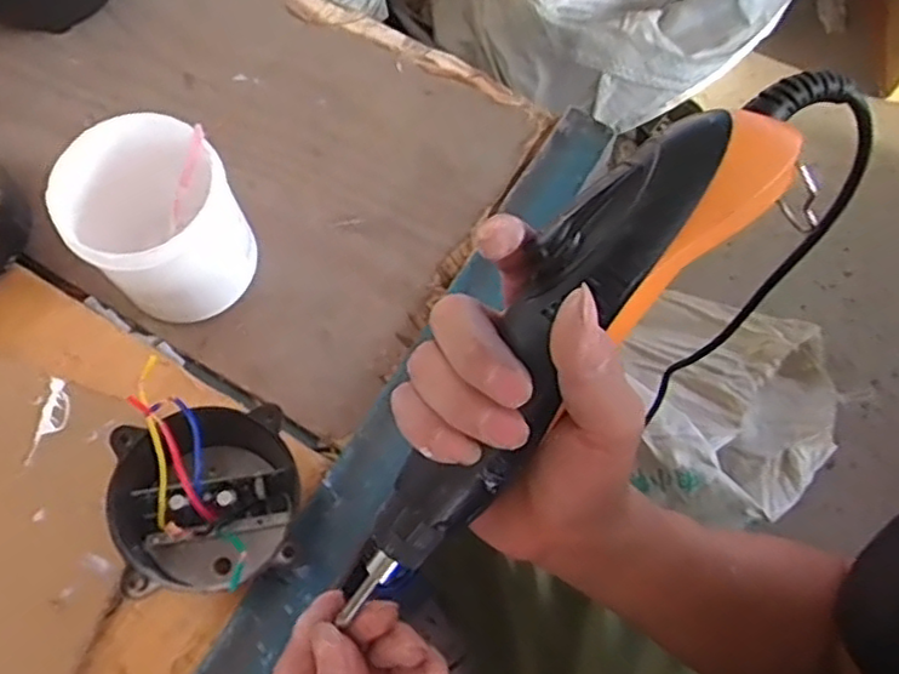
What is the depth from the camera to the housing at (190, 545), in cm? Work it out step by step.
Edge pixels: (106, 497), (300, 497)
Physical span across the line of sight ≈ 10.6 cm
Span in pixels = 300 - 106 = 194 px
Focal length ≈ 750 px
Distance = focal length * physical span / span in pixels = 750 * 10.6 / 194 = 41.0 cm
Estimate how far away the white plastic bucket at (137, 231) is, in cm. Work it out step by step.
Edge pixels: (73, 140), (248, 287)
Physical span across the line of sight ≈ 14.3 cm
Span in pixels = sqrt((248 - 73)^2 + (287 - 140)^2) = 229 px
Distance = focal length * physical span / span in pixels = 750 * 14.3 / 229 = 46.8 cm
